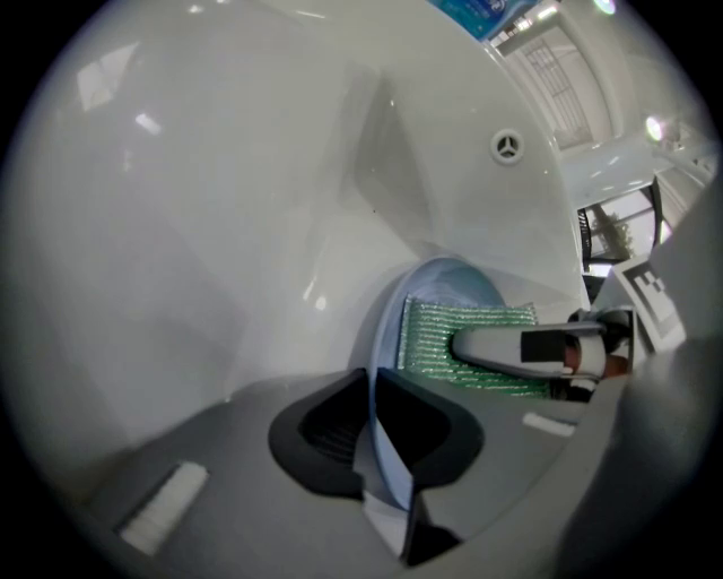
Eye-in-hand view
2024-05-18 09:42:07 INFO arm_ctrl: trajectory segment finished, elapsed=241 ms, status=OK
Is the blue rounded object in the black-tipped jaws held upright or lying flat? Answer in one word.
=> Upright
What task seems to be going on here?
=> Washing a blue dish
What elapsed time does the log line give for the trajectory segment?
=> 241 ms
Estimate depth: the surface at column 496, row 368.
=> 4.3 inches.
How much more distant from the viewpoint is the surface at column 485, row 279 than the surface at column 322, row 149?
=> 3.7 inches.
Depth estimate for the scrubber located at column 429, row 344, please.
=> 5.0 inches.
Work out how far the surface at column 308, row 269 is from the camera's viewpoint.
=> 3.9 inches.
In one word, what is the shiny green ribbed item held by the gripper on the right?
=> Scrubber
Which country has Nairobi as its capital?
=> Kenya
